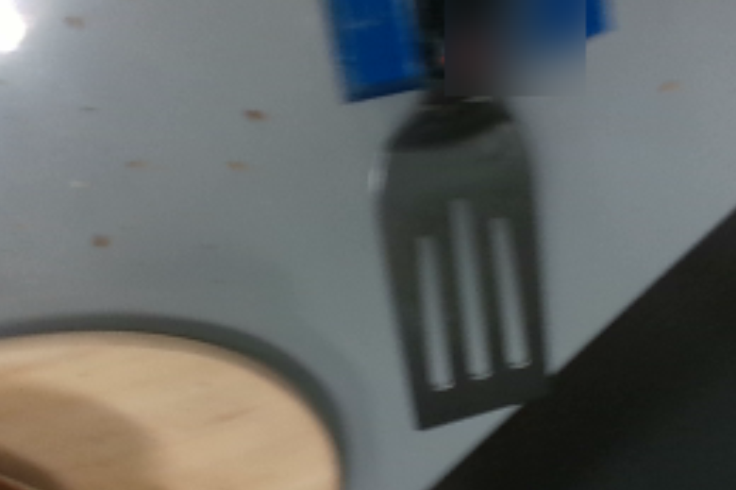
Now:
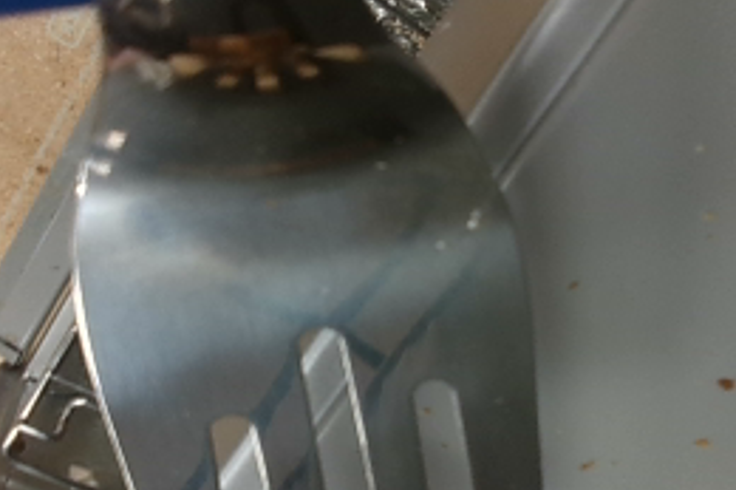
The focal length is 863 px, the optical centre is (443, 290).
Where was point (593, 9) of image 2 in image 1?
out of view
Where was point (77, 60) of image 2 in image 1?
out of view
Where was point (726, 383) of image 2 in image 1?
[249, 115]
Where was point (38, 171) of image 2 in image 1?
out of view
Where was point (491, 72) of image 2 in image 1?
out of view
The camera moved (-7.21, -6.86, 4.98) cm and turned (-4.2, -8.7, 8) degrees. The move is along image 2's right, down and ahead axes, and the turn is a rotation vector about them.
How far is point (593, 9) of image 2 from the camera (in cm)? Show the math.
Match in image 1: out of view, so can't triangulate
Depth ≈ 12.4 cm
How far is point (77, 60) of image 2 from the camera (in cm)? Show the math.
Match in image 1: out of view, so can't triangulate
Depth ≈ 34.7 cm
